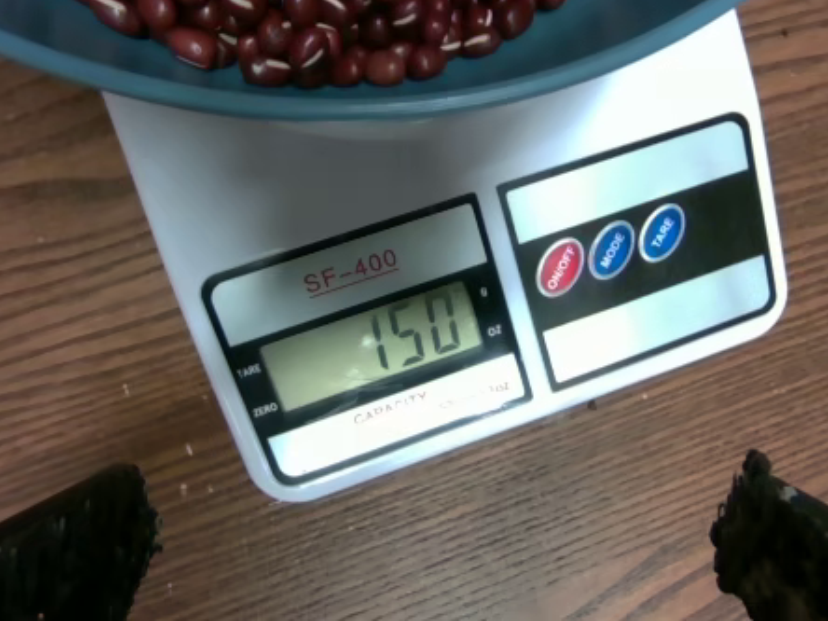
the scale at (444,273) distance from lens (inches):
6
